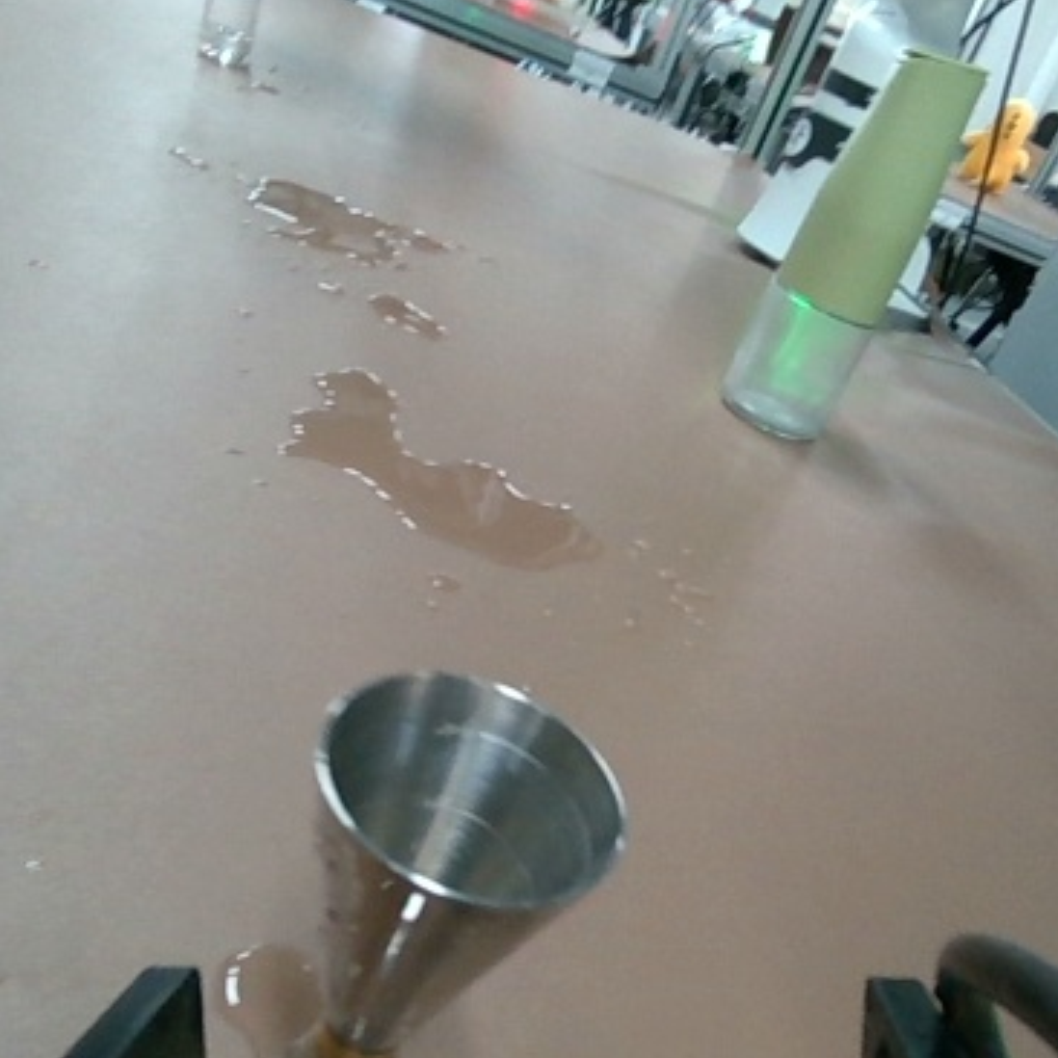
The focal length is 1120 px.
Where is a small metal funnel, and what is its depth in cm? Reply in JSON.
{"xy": [469, 813], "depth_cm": 18.3}
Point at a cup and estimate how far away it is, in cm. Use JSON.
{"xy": [232, 4], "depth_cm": 99.7}
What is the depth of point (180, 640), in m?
0.35
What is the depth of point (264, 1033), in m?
0.25
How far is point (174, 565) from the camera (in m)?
0.38
